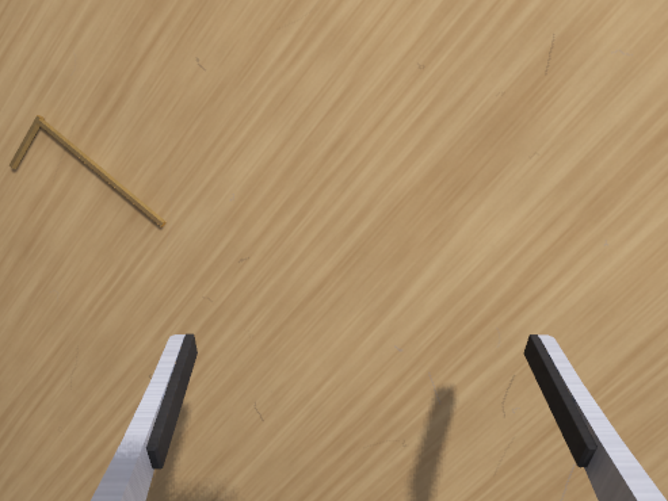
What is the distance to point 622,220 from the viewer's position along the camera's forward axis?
152mm

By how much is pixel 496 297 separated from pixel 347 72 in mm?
89

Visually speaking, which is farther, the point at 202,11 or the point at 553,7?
the point at 202,11

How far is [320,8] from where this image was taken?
0.16 metres

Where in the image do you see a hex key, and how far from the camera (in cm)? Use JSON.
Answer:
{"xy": [86, 160], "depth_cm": 18.1}

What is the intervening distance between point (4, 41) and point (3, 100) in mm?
22

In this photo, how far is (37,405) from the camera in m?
0.20

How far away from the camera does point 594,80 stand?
0.484ft

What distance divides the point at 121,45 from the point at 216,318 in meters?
0.10

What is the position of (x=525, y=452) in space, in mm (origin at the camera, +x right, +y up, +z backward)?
(66, -70, -168)

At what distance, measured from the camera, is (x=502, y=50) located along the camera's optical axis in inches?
5.95

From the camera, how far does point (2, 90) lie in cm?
18.6

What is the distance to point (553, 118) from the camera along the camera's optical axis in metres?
0.15

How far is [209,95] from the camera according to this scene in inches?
6.73

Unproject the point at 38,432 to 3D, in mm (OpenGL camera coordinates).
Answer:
(-125, -77, -207)

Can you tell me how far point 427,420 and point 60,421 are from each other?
15.1 cm
